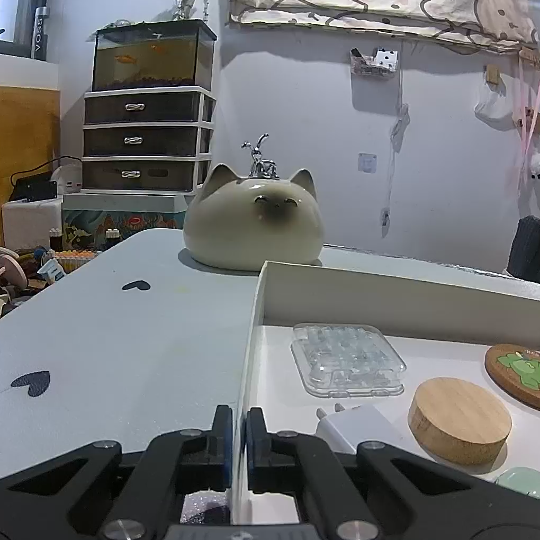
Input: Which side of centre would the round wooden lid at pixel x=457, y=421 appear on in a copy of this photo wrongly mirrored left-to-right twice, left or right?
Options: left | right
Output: right
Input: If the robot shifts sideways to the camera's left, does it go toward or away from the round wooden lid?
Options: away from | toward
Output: away from
